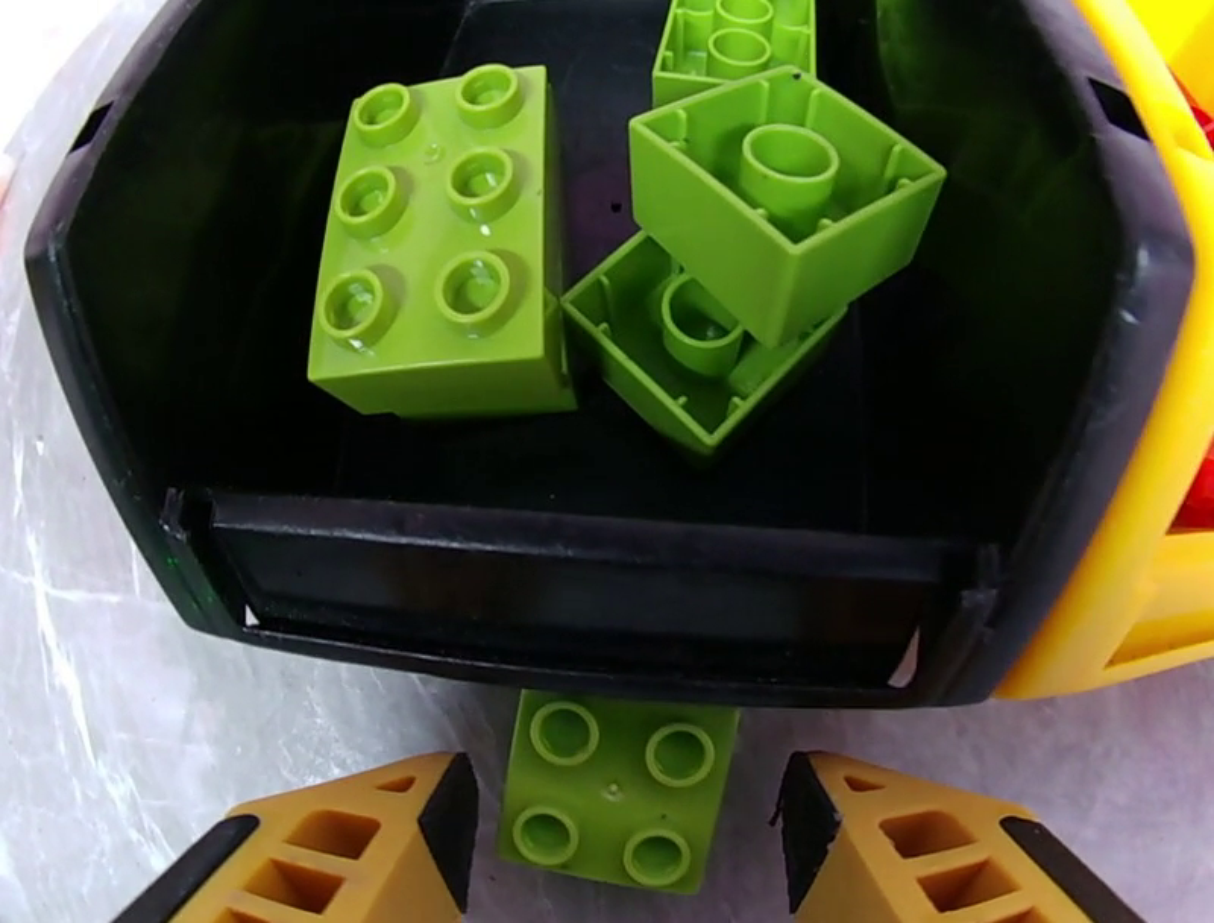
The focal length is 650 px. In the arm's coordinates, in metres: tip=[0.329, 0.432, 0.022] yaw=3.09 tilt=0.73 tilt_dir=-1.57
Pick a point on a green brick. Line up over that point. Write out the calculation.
Green brick: pixel (613, 784)
Spot straight below the gripper: (637, 784)
Gap right in the image: about -0.003 m
Gap up in the image: about 0.002 m
Image right, in the arm's axes = (cos(yaw), sin(yaw)) = (cos(3.09), sin(3.09)) = (-0.999, 0.052)
Image up, in the arm's axes = (-sin(yaw), cos(yaw)) = (-0.052, -0.999)
Move = gap right * image right + gap up * image up = -0.003 * (-0.999, 0.052) + 0.002 * (-0.052, -0.999) = (0.003, -0.002) m
Target = tip + move = (0.329, 0.432) + (0.003, -0.002) = (0.332, 0.430) m
Length of the move = sqrt(0.003^2 + (-0.002)^2) = 0.004 m
Lined up already (within 0.02 m)? 0.004 < 0.02, so yes
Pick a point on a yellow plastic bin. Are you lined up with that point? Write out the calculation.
Yellow plastic bin: pixel (1131, 617)
Spot straight below the gripper: (637, 784)
Gap right in the image: about 0.064 m
Gap up in the image: about 0.020 m
Image right, in the arm's axes = (cos(yaw), sin(yaw)) = (cos(3.09), sin(3.09)) = (-0.999, 0.052)
Image up, in the arm's axes = (-sin(yaw), cos(yaw)) = (-0.052, -0.999)
Move = gap right * image right + gap up * image up = 0.064 * (-0.999, 0.052) + 0.020 * (-0.052, -0.999) = (-0.065, -0.017) m
Target = tip + move = (0.329, 0.432) + (-0.065, -0.017) = (0.264, 0.415) m
Length of the move = sqrt((-0.065)^2 + (-0.017)^2) = 0.067 m
Lined up (within 0.02 m)? 0.067 >= 0.02, so no
